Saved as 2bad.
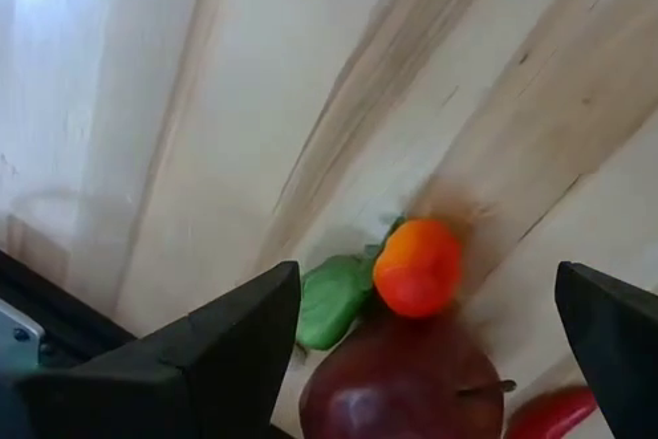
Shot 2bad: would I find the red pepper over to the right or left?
right
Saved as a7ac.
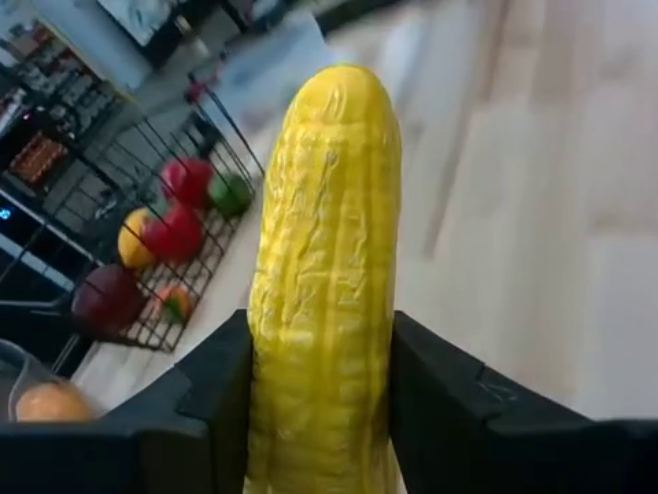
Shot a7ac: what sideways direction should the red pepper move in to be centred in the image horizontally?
right
